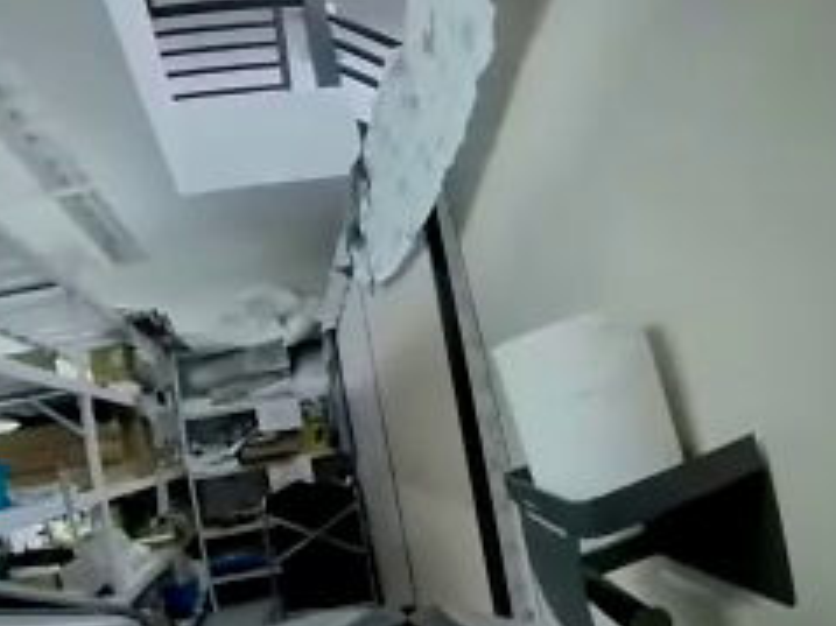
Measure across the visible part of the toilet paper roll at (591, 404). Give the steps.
Physical span ≈ 9.0 cm
Endpoints: (517, 429), (660, 382)
Apparent span = √((660 - 517)² + (429 - 382)²) = 151 px
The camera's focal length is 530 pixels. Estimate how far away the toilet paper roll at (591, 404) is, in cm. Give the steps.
Distance from the camera = focal length × physical span / apparent span = 530 × 9.0 / 151 = 31.6 cm
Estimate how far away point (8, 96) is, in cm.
202.0
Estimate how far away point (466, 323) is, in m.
0.92
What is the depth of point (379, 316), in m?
1.54
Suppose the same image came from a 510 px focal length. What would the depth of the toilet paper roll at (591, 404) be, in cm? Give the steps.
Distance from the camera = focal length × physical span / apparent span = 510 × 9.0 / 151 = 30.4 cm
